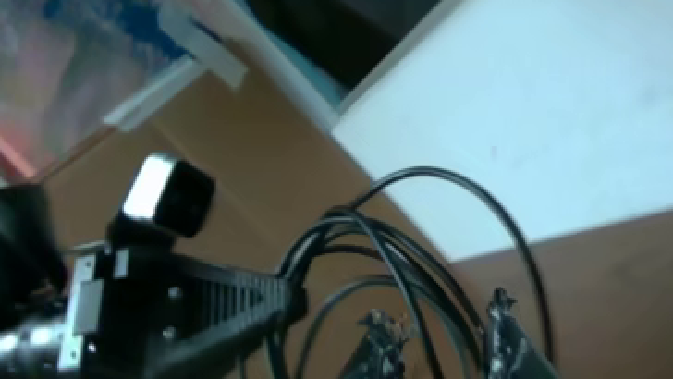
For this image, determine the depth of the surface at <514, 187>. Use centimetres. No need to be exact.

I'd say 87 centimetres.

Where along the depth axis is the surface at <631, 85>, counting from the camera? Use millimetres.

The depth is 604 millimetres.

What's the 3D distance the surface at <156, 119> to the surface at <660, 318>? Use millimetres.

I'd say 837 millimetres.

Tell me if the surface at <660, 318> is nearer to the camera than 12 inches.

no

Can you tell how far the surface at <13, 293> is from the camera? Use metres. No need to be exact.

Roughly 0.37 metres from the viewpoint.

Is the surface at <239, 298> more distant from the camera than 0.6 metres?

no

